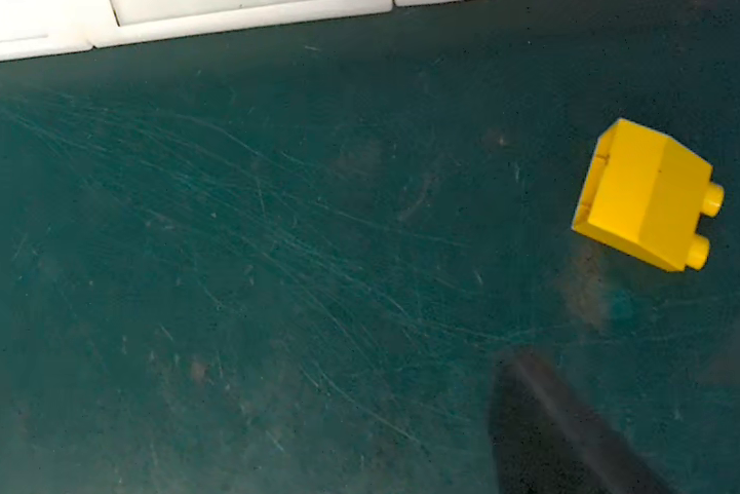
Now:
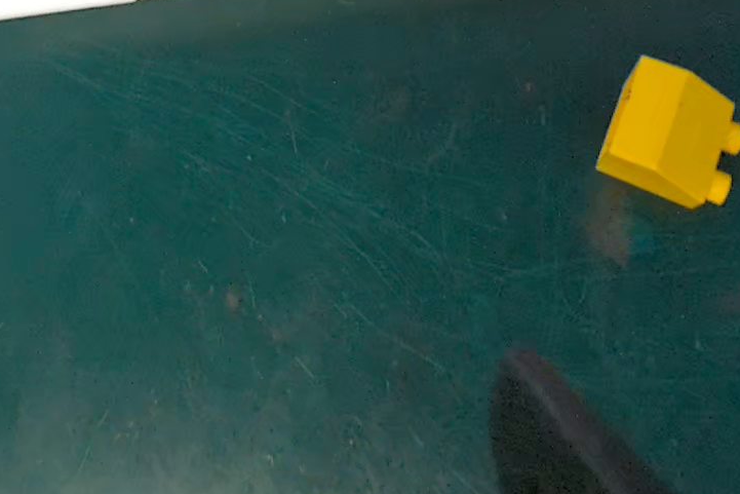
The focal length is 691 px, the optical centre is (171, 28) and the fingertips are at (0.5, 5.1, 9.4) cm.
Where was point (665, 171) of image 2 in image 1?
[645, 238]
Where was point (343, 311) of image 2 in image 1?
[314, 381]
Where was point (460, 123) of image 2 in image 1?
[432, 179]
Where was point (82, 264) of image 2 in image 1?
[40, 331]
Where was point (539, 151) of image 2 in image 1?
[513, 209]
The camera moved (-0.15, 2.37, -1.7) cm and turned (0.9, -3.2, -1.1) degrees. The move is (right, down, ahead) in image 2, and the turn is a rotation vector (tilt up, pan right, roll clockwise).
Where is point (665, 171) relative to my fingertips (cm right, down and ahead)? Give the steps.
In image 1: (645, 238)
Lens distortion: small
Without the rotation = (645, 238) rotated by (-0.9, 3.2, 1.1) degrees = (702, 269)
Shift in y = 269 - 171 = 98 px
Pixels from centre = 269 - 28 = 241 px
Depth = (focal length · move down - pixels from centre · move ahead) / shift = (691 · 2.37 - 241 · (-1.7)) / 98 = (1637.67 - (-409.7)) / 98 = 2047.37 / 98 = 20.9 cm
Right of the camera ≈ 15.0 cm
Down from the camera ≈ 4.1 cm
From the fingertips = (right, down, depth) - fingertips = (15.0, 4.1, 20.9) - (0.5, 5.1, 9.4) = (14.5, -1.0, 11.5) cm
Between the fingers? no
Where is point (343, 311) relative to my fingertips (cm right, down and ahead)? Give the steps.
In image 1: (314, 381)
Lens distortion: small
Without the rotation = (314, 381) rotated by (-0.9, 3.2, 1.1) degrees = (349, 403)
Shift in y = 403 - 311 = 92 px
Pixels from centre = 403 - 28 = 375 px
Depth = (focal length · move down - pixels from centre · move ahead) / shift = (691 · 2.37 - 375 · (-1.7)) / 92 = (1637.67 - (-637.5)) / 92 = 2275.17 / 92 = 24.7 cm
Right of the camera ≈ 6.2 cm
Down from the camera ≈ 9.5 cm
From the fingertips = (right, down, depth) - fingertips = (6.2, 9.5, 24.7) - (0.5, 5.1, 9.4) = (5.7, 4.4, 15.3) cm
Between the fingers? no
